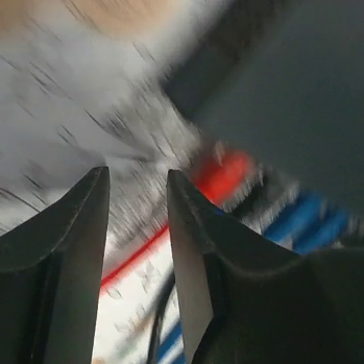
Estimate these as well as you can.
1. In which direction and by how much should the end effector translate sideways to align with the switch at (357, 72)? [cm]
From here, 7.4 cm to the right.
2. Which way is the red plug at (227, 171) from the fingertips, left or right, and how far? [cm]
3.7 cm to the right, roughly.
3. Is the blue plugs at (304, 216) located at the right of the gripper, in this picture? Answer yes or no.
Yes.
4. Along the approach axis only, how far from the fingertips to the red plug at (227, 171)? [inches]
0.5 in.
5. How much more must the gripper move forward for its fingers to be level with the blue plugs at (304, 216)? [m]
0.007 m from the fingertips.
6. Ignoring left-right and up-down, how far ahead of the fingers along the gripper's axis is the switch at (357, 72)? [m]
Approximately 0.021 m.
